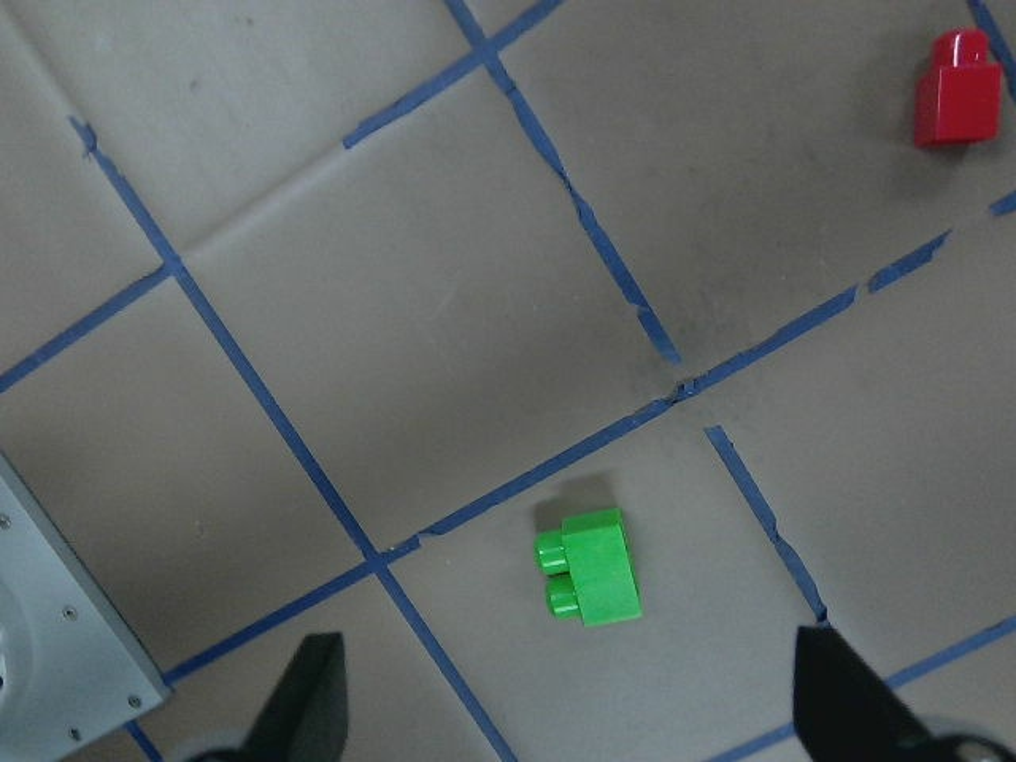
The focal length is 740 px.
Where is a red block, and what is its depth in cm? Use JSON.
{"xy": [961, 86], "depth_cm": 38.0}
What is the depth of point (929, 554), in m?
0.460
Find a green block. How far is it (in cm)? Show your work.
Position in the image: (583, 556)
Opposite edges: (574, 516), (598, 624)
Size in pixels = sqrt((598 - 574)**2 + (624 - 516)**2) = 111 px
Actual size ~ 6.8 cm
Depth = focal length * actual size / size in pixels = 740 * 6.8 / 111 = 45.3 cm
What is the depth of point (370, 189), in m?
0.456
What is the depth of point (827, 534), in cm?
46.4
